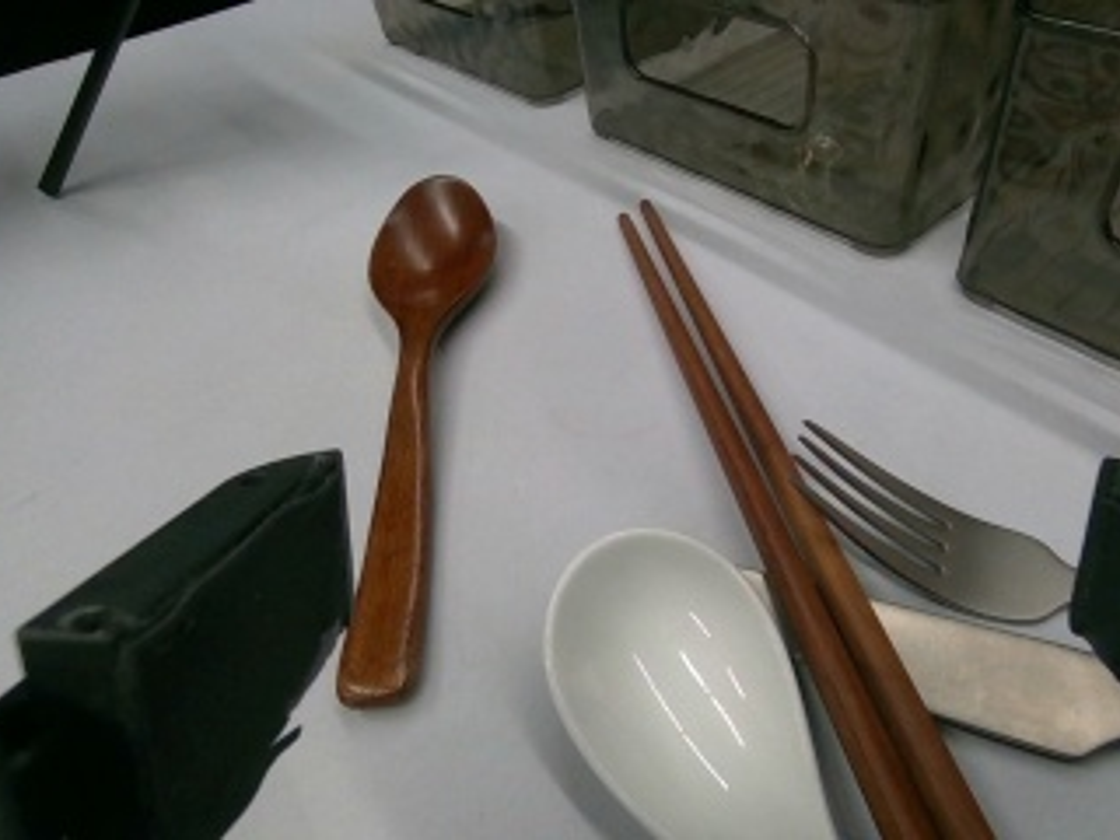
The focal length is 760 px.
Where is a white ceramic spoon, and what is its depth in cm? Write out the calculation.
Pixel: (673, 680)
Edge pixels: (566, 724), (790, 668)
Apparent size = sqrt((790 - 566)^2 + (724 - 668)^2) = 231 px
Real size: about 4.1 cm
Distance from the camera = focal length * real size / apparent size = 760 * 4.1 / 231 = 13.5 cm
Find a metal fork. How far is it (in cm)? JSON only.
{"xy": [981, 568], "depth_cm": 15.8}
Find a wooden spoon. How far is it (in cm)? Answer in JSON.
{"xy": [435, 239], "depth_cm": 23.9}
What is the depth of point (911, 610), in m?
0.15
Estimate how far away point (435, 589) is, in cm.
17.2
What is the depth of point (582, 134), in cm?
31.6
